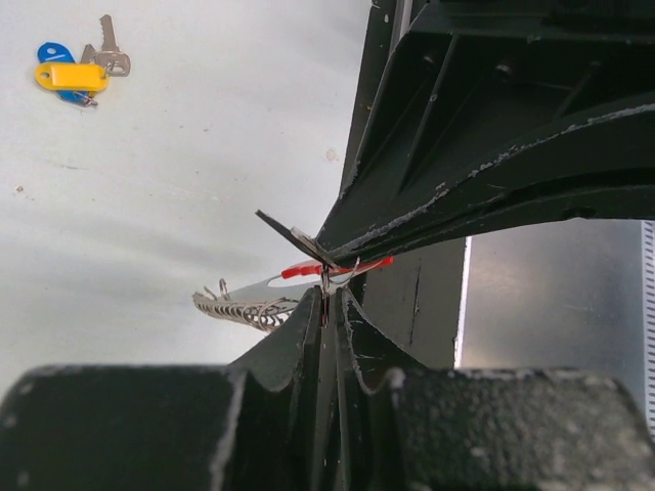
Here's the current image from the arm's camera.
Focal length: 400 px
Q1. Please determine whether pixel (466,72) is closer to the camera than pixel (53,271). Reply YES or NO.
A1. YES

Q2. What's the straight distance from pixel (466,72) over to pixel (392,147) in millimetres? Roughly is fine.
A2. 32 mm

Q3. Of the two, pixel (44,108) and pixel (392,147), which one is farther back?
A3. pixel (44,108)

Q4. Tell me if pixel (309,345) is farther away than pixel (424,110). Reply YES or NO.
A4. NO

